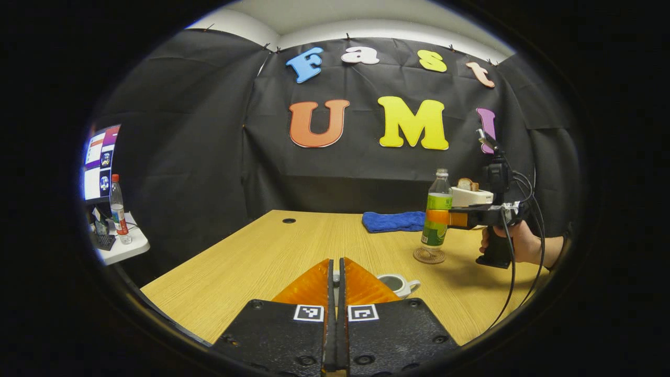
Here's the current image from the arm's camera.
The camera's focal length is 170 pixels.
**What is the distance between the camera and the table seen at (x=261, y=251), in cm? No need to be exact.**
About 35 centimeters

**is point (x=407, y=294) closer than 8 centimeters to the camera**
No

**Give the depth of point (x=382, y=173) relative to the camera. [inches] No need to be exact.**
About 27 inches

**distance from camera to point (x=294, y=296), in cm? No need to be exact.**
About 8 centimeters

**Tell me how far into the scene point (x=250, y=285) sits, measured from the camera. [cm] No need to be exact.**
About 22 centimeters

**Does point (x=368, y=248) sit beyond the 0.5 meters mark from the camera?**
No

